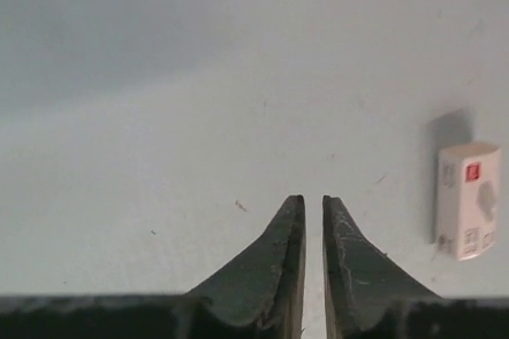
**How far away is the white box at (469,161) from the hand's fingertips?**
About 11.1 centimetres.

